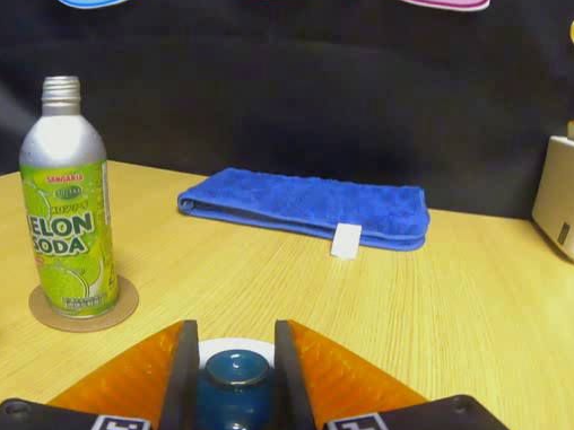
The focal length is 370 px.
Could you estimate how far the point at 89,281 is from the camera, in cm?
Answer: 21.5 centimetres
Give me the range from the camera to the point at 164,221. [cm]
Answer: 43.0 centimetres
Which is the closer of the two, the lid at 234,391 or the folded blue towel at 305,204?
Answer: the lid
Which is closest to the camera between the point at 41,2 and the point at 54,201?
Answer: the point at 54,201
